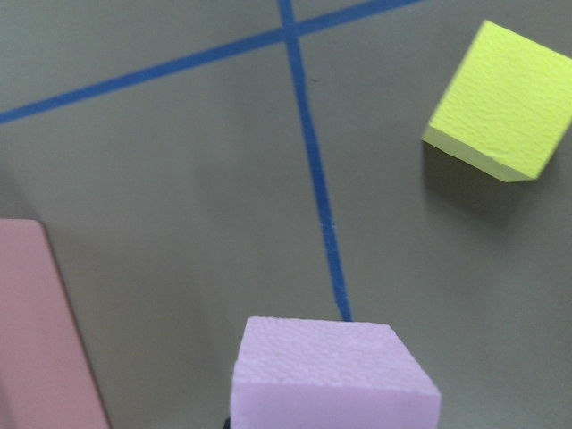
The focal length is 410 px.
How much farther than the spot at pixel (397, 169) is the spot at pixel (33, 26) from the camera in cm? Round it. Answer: roughly 8 centimetres
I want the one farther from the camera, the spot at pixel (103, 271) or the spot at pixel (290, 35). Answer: the spot at pixel (103, 271)
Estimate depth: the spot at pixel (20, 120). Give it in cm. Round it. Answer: roughly 39 centimetres
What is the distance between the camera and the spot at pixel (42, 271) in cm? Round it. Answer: roughly 35 centimetres
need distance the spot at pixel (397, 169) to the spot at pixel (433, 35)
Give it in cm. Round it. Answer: roughly 10 centimetres
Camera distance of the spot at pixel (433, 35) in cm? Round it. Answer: roughly 29 centimetres
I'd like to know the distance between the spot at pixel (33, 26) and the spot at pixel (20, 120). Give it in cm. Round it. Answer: roughly 9 centimetres
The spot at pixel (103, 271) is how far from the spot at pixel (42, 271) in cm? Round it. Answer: roughly 5 centimetres
